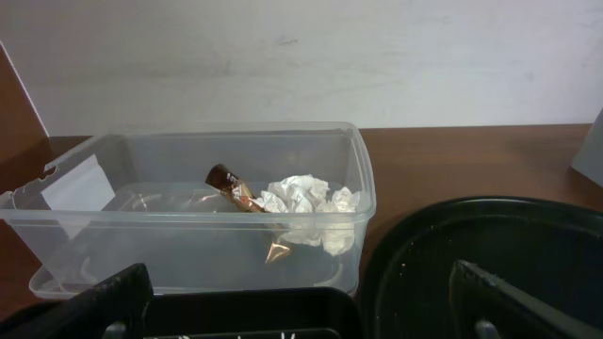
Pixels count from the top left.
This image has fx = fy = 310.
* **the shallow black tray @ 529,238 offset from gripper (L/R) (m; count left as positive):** -0.252
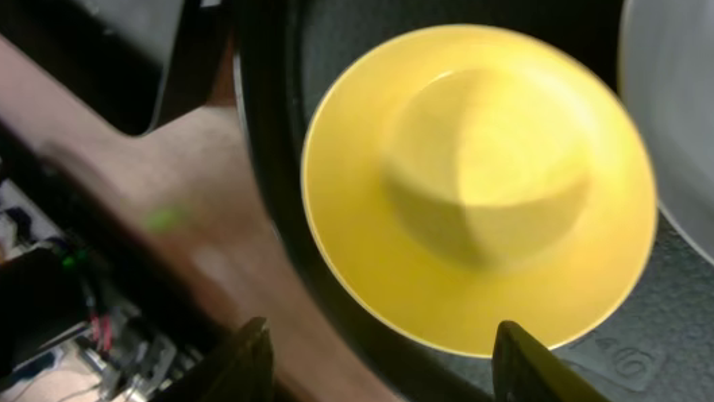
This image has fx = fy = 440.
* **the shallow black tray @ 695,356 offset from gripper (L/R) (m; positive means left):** -0.131
